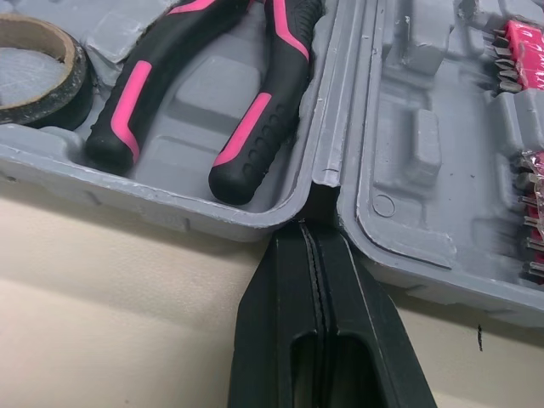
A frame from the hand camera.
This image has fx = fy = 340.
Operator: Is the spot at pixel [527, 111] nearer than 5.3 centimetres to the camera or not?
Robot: no
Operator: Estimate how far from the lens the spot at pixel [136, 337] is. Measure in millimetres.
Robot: 79 millimetres
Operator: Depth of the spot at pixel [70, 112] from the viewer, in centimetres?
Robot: 9 centimetres
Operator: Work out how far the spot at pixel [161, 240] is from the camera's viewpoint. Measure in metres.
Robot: 0.09 metres
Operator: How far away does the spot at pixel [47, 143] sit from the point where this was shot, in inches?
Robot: 3 inches
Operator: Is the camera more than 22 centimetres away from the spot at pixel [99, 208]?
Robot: no
